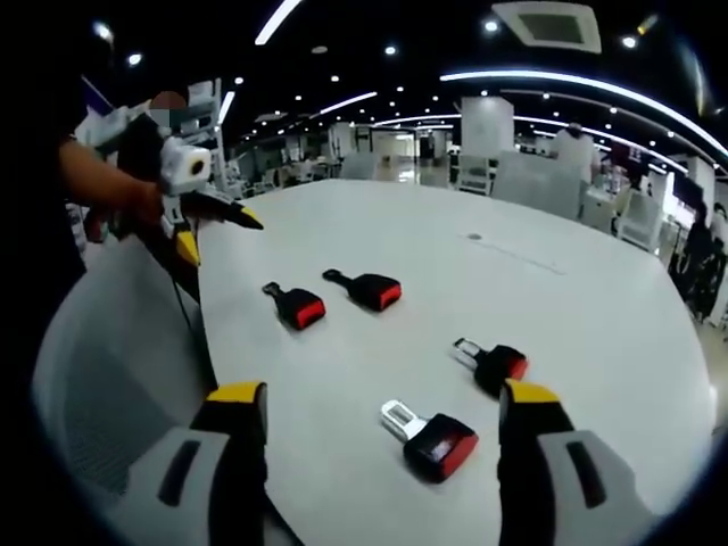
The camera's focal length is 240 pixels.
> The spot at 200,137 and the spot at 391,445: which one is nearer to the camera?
The spot at 391,445.
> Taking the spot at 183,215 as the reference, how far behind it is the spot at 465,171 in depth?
2.48 meters.
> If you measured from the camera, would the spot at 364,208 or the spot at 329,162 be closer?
The spot at 364,208.
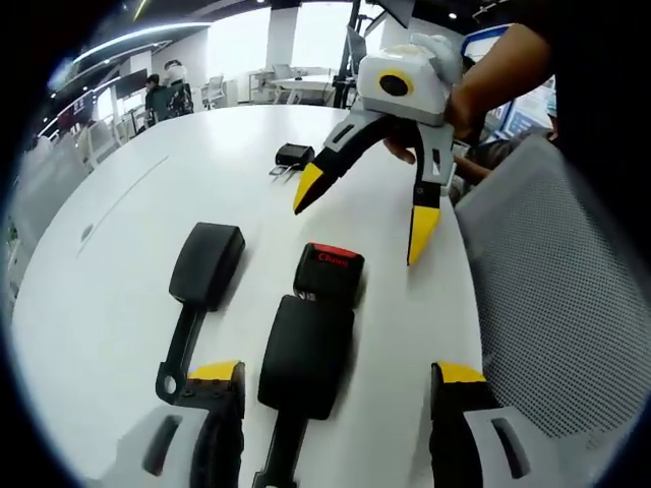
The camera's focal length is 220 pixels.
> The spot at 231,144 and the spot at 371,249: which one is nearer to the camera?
The spot at 371,249.
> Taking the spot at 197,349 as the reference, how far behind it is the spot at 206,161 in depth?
0.17 meters.
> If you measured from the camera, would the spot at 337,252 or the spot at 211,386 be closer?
The spot at 211,386.
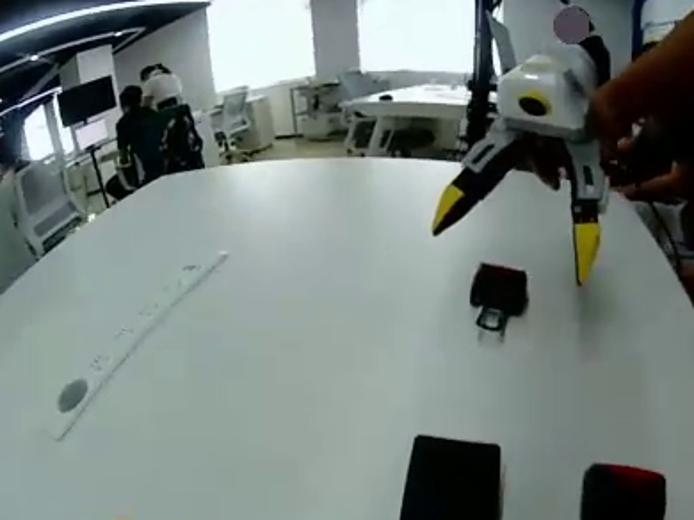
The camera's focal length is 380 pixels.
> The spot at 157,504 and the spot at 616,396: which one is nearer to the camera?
The spot at 157,504.
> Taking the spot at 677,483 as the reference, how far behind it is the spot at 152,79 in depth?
2.38 meters.
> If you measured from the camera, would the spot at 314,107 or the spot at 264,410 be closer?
The spot at 264,410.
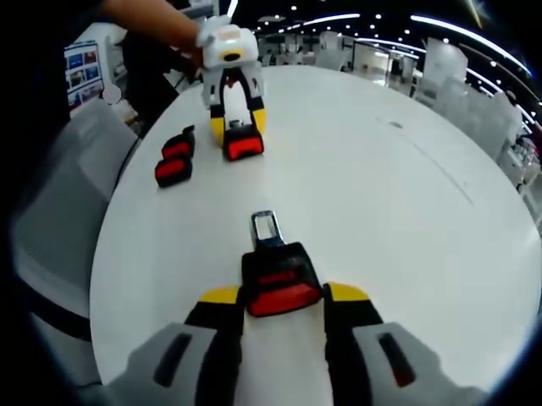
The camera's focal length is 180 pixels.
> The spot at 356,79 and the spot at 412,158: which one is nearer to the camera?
The spot at 412,158.
